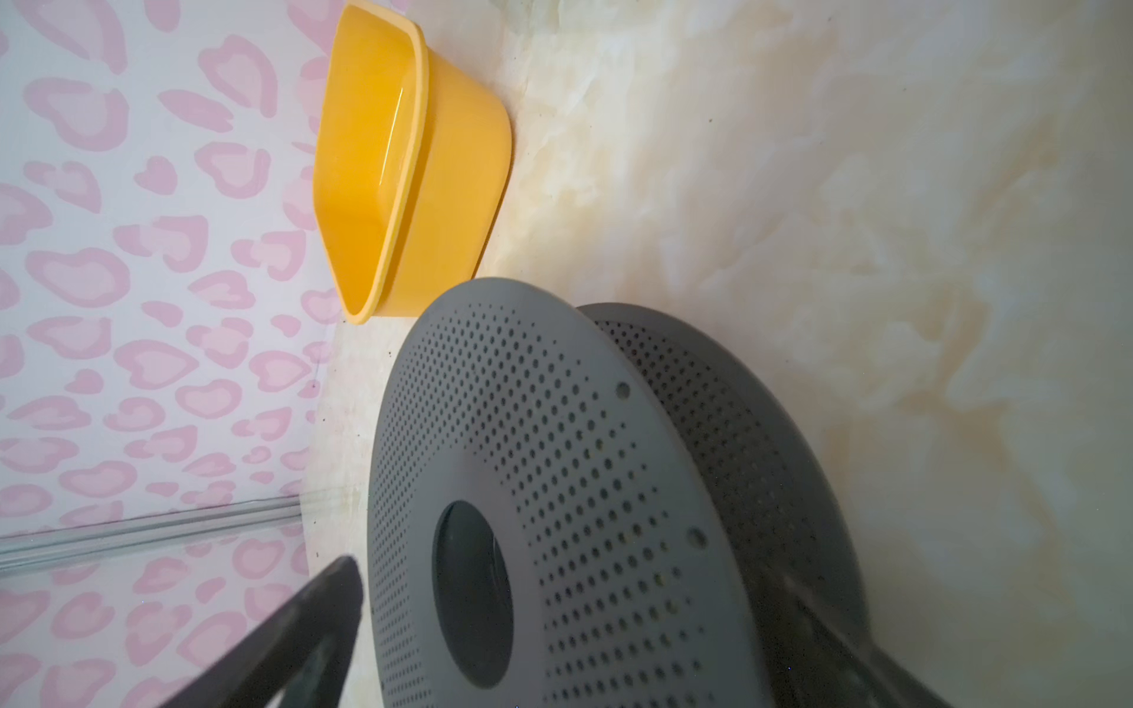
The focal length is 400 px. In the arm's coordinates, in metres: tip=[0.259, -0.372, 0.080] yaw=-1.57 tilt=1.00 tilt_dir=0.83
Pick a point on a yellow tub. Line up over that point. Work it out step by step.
Yellow tub: at (415, 128)
Where the gripper would land: (700, 524)
Error right in the image ≈ -0.095 m
Error up in the image ≈ 0.162 m
Image right, in the arm's axes = (cos(yaw), sin(yaw)) = (cos(-1.57), sin(-1.57)) = (0.001, -1.000)
Image up, in the arm's axes = (-sin(yaw), cos(yaw)) = (1.000, 0.001)
Move = error right · image right + error up · image up = -0.095 · (0.001, -1.000) + 0.162 · (1.000, 0.001) = (0.162, 0.095) m
Target = tip + move = (0.259, -0.372) + (0.162, 0.095) = (0.421, -0.277) m
Distance to move = √(0.162² + 0.095²) = 0.188 m
Lined up already (within 0.02 m)? 0.188 ≥ 0.02, so no
